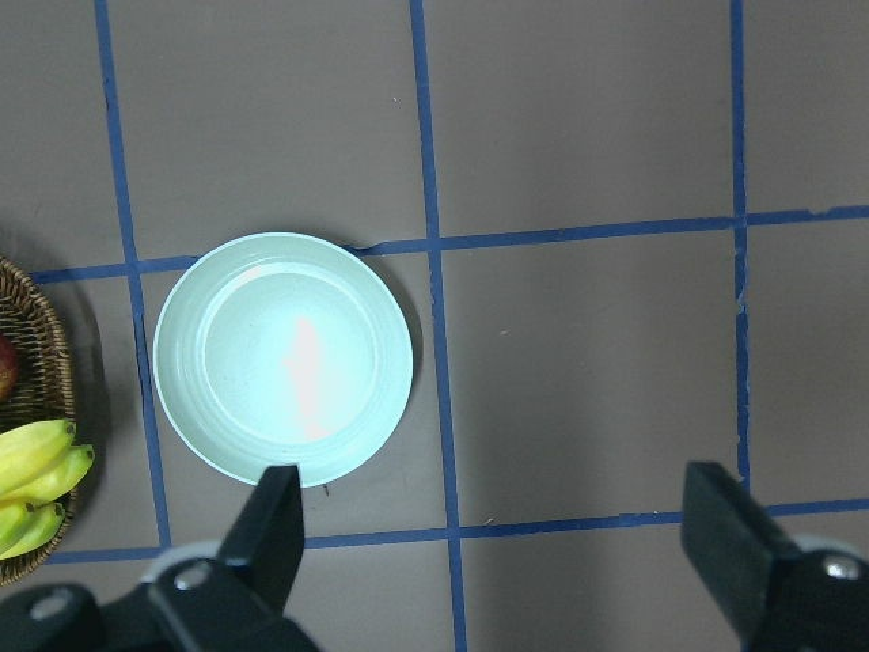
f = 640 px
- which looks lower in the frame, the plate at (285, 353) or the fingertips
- The fingertips.
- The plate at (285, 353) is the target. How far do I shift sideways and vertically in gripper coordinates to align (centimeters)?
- 14.5 cm left / 5.5 cm down.
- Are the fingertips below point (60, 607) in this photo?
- No.
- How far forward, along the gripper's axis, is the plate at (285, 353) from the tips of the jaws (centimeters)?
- 33.3 cm.
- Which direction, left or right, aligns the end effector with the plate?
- left
